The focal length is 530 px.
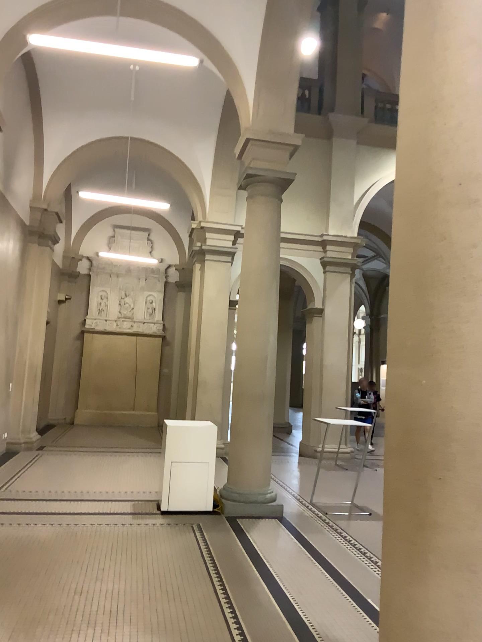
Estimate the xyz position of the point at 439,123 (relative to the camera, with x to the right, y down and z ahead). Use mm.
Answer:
(955, -917, 2557)

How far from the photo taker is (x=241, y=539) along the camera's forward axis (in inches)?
196

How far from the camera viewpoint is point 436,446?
237cm

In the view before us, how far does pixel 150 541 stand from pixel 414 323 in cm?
343

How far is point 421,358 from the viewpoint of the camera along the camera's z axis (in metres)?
2.47

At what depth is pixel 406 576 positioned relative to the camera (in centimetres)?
236

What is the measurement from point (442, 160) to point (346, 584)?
326 cm

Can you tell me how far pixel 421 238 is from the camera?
254 cm

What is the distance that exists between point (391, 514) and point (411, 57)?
224 centimetres

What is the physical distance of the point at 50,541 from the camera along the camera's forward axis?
4578mm

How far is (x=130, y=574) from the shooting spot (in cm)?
413

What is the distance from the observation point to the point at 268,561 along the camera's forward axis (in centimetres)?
450

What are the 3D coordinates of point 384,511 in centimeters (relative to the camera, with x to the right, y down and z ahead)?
(67, 92, 248)

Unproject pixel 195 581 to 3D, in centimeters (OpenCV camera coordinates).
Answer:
(-34, 205, 408)

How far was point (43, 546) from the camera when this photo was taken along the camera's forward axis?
14.6 ft
